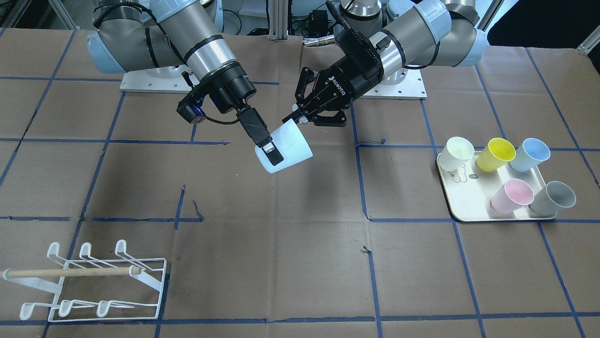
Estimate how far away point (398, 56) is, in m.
0.55
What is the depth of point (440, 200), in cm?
90.5
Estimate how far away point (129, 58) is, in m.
0.60
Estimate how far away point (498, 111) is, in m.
1.08
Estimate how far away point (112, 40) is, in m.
0.58
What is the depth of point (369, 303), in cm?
76.4
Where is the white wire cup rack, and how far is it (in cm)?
(125, 287), 75.2 cm
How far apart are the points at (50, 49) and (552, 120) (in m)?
1.71
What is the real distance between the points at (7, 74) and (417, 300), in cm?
140.3
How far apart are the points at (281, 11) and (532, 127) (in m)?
0.90
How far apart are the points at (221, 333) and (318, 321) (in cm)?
21.6
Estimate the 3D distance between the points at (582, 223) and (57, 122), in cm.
152.8
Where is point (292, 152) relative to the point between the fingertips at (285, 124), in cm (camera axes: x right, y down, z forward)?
1.4, 5.3, -3.0
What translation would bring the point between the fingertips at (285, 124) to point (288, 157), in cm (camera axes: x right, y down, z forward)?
0.6, 6.1, -2.8
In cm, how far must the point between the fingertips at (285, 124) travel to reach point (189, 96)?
16.8
